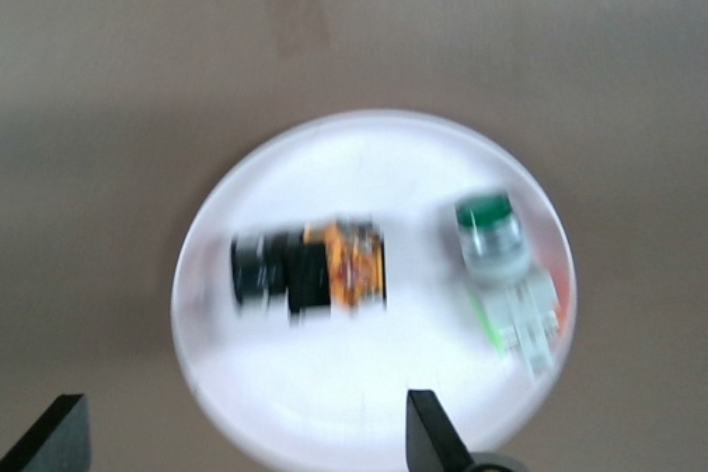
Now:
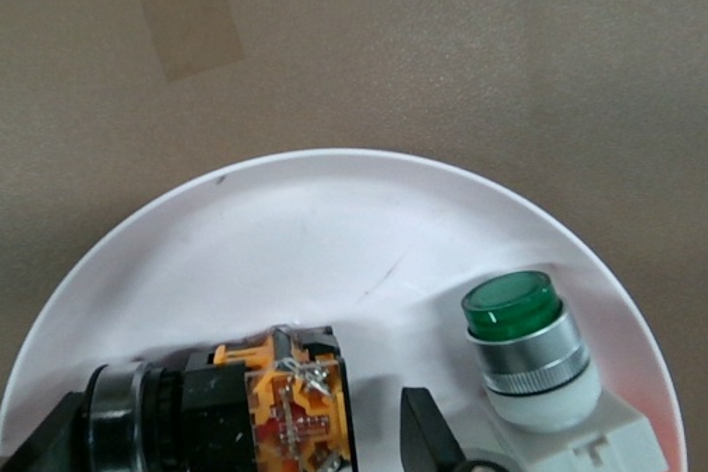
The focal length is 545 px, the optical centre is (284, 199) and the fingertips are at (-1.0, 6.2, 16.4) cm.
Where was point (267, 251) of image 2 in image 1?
[336, 171]
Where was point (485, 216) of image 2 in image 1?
[473, 157]
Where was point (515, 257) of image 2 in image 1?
[489, 181]
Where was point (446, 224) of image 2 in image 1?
[448, 160]
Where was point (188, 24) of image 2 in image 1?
[295, 20]
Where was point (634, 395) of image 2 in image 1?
[548, 265]
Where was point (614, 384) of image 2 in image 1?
[538, 258]
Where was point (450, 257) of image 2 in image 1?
[449, 179]
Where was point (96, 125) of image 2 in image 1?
[235, 86]
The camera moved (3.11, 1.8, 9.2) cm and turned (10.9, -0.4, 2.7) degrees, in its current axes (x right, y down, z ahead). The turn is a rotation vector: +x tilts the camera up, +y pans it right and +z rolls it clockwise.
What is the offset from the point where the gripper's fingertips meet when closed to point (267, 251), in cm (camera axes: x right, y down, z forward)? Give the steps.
In image 1: (336, 171)
Lens distortion: small
Corrected for the turn = (336, 171) rotated by (-10.9, 0.4, -2.7) degrees = (341, 273)
Disparity in x = 341 - 267 = 74 px
Pixels from centre = 341 - 284 = 57 px
Depth = (focal length * move right - pixels from centre * move ahead) / disparity = (545 * 3.11 - 57 * 9.2) / 74 = (1694.95 - 524.4) / 74 = 1170.55 / 74 = 15.8 cm
Right of the camera = (x - centre x) * depth / focal length = (267 - 284) * 15.8 / 545 = -0.5 cm
Down from the camera = (y - centre y) * depth / focal length = (251 - 199) * 15.8 / 545 = 1.5 cm
Offset = (right, down, depth) - fingertips = (-0.5, 1.5, 15.8) - (-1.0, 6.2, 16.4) = (0.5, -4.7, -0.6) cm
Would closing now pinch that exact spot? no
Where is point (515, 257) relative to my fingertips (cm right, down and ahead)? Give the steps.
In image 1: (489, 181)
Lens distortion: small, but there's too little parallax to triangulate reliably
Estimated depth ≈ 14.9 cm
Right of the camera = (x - centre x) * depth / focal length = (515 - 284) * 14.9 / 545 = 6.3 cm
Down from the camera = (y - centre y) * depth / focal length = (257 - 199) * 14.9 / 545 = 1.6 cm
Offset = (right, down, depth) - fingertips = (6.3, 1.6, 14.9) - (-1.0, 6.2, 16.4) = (7.3, -4.6, -1.5) cm
Would closing now pinch that exact spot? no
